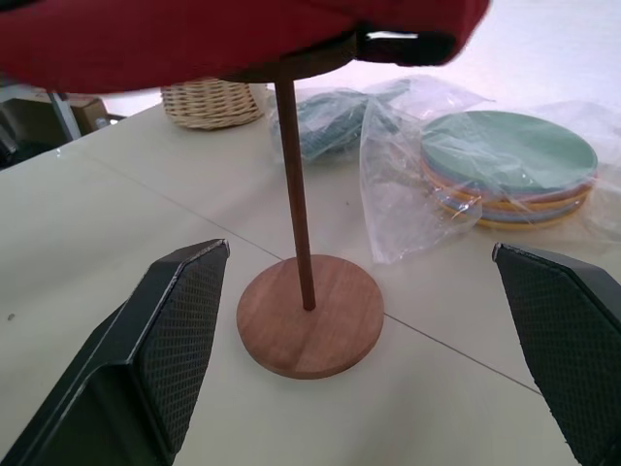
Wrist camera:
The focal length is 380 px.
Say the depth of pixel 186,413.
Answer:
73 mm
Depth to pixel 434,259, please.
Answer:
426 mm
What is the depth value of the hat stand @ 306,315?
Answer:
366 mm
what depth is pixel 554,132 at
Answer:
501 mm
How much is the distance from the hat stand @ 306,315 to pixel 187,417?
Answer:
297 mm
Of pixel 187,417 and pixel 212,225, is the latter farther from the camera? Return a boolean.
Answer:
true
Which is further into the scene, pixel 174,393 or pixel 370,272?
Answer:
pixel 370,272
